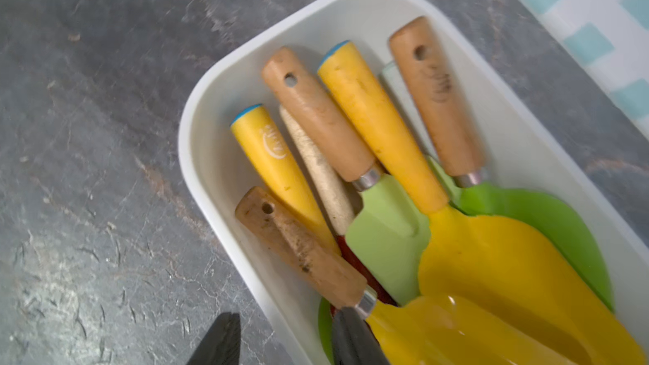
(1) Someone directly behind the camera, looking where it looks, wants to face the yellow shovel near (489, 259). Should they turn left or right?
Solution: right
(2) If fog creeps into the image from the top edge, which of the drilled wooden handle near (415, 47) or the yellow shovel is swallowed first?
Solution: the drilled wooden handle
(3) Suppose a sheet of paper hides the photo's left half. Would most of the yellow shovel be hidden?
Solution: no
